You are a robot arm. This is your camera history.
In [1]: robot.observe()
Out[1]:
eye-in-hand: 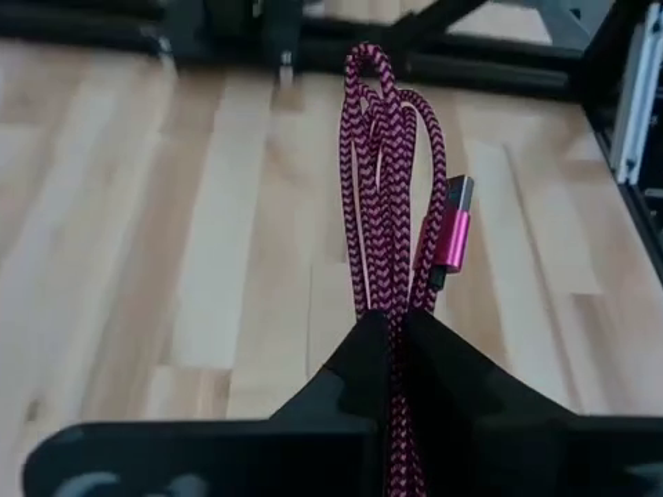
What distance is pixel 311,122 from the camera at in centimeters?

around 39.7 centimeters

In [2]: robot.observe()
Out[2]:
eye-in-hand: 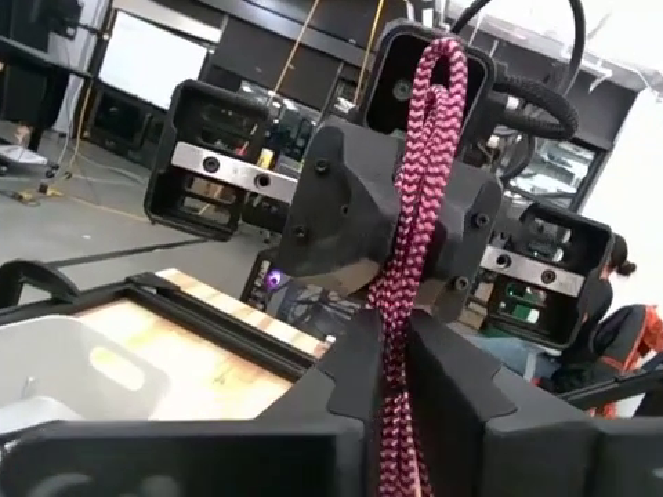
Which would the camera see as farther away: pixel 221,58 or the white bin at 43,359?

pixel 221,58

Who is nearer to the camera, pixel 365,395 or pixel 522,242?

pixel 365,395

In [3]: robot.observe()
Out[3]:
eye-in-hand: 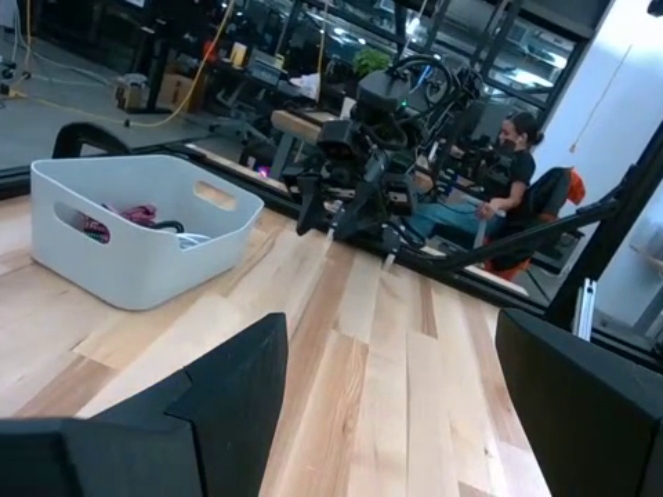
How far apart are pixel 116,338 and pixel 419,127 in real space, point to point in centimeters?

around 44.8 centimeters

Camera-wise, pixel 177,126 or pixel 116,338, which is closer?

pixel 116,338

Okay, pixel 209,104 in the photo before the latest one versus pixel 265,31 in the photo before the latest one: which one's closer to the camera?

pixel 209,104 in the photo before the latest one

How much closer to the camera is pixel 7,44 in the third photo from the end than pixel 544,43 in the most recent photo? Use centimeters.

377.6 centimeters

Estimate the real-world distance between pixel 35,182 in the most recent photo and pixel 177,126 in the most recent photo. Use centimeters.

around 422.1 centimeters

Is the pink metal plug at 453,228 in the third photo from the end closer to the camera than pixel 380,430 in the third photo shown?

yep

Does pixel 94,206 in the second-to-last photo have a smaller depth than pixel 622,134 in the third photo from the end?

nope

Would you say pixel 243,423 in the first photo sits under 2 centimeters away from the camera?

nope

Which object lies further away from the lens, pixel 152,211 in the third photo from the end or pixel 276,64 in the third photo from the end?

pixel 276,64 in the third photo from the end

